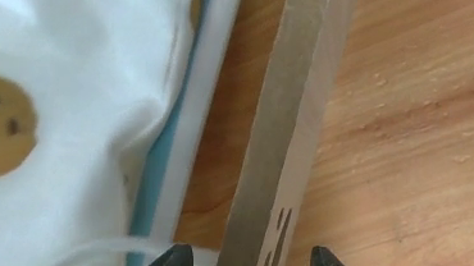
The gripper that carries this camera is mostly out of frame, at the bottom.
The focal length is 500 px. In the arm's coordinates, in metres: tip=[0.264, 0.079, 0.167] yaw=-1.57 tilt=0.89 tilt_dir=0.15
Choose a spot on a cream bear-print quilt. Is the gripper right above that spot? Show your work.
Cream bear-print quilt: at (32, 17)
Going straight down, the gripper lands at: (250, 261)
Offset right in the picture ~ -0.063 m
Offset up in the picture ~ 0.072 m
Picture right, in the arm's axes = (cos(yaw), sin(yaw)) = (cos(-1.57), sin(-1.57)) = (0.001, -1.000)
Picture up, in the arm's axes = (-sin(yaw), cos(yaw)) = (1.000, 0.001)
Move = offset right * picture right + offset up * picture up = -0.063 * (0.001, -1.000) + 0.072 * (1.000, 0.001) = (0.072, 0.063) m
New position = tip + move = (0.264, 0.079) + (0.072, 0.063) = (0.336, 0.142) m
Length of the move = sqrt(0.072**2 + 0.063**2) = 0.096 m
Lined up (within 0.02 m)? 0.096 >= 0.02, so no
